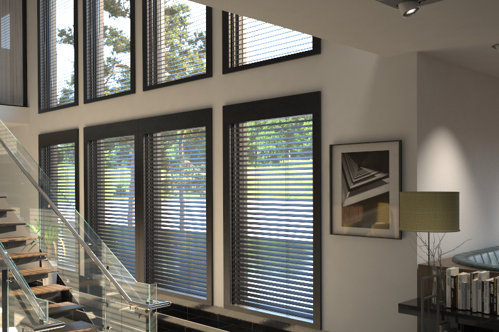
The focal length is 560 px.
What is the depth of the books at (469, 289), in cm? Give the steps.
Opposite edges: (469, 273), (469, 310)
True size: about 30.1 cm
Apparent size = 310 - 273 = 37 px
Depth = focal length * true size / apparent size = 560 * 30.1 / 37 = 455.6 cm
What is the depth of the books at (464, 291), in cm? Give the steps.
Opposite edges: (464, 272), (462, 309)
True size: about 30.7 cm
Apparent size = sqrt((464 - 462)^2 + (309 - 272)^2) = 37 px
Depth = focal length * true size / apparent size = 560 * 30.7 / 37 = 464.6 cm
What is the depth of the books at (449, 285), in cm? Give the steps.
Opposite edges: (453, 266), (448, 308)
True size: about 34.2 cm
Apparent size = sqrt((453 - 448)^2 + (308 - 266)^2) = 42 px
Depth = focal length * true size / apparent size = 560 * 34.2 / 42 = 456.0 cm
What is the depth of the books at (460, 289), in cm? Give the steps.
Opposite edges: (462, 272), (460, 309)
True size: about 30.6 cm
Apparent size = sqrt((462 - 460)^2 + (309 - 272)^2) = 37 px
Depth = focal length * true size / apparent size = 560 * 30.6 / 37 = 463.1 cm
